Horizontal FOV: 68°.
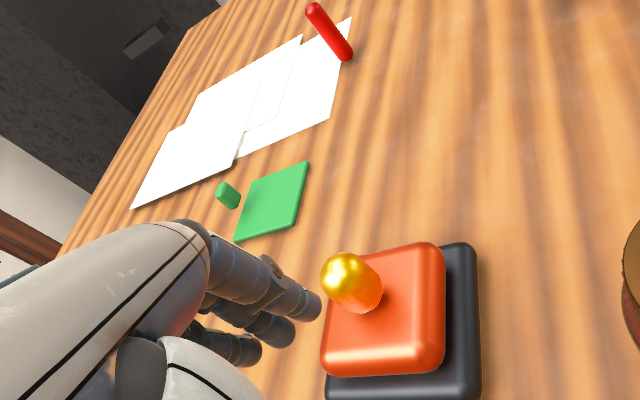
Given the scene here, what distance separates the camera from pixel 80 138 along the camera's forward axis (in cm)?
187.6

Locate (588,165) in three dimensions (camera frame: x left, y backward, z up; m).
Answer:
(-0.183, -0.320, 0.023)

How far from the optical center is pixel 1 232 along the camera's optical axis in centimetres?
117.1

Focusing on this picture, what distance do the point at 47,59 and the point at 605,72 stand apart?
1.696 meters

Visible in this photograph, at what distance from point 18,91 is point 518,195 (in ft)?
6.225

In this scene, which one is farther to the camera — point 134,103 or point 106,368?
point 134,103

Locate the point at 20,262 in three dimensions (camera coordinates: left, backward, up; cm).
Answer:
(143.1, -224.9, -29.9)

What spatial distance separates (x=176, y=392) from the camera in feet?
0.245

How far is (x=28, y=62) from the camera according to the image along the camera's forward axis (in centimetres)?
159.5

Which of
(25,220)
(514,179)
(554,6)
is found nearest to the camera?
(514,179)

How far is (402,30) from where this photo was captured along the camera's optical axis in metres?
0.583

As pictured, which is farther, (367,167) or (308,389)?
(367,167)

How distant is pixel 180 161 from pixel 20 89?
133.0 cm

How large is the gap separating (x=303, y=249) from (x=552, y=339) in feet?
0.781

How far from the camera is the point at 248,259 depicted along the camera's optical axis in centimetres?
15.0

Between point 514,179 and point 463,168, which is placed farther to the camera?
point 463,168

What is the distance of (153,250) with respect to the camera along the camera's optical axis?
0.101 m

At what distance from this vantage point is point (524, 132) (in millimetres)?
371

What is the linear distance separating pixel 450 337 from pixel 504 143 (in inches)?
6.79

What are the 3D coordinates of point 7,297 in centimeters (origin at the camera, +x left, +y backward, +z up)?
(4.8, -7.3, -1.5)

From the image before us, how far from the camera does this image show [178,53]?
1.232 m

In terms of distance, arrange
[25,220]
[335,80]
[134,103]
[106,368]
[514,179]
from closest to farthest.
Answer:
[106,368]
[514,179]
[335,80]
[134,103]
[25,220]

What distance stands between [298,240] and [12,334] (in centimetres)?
40.2
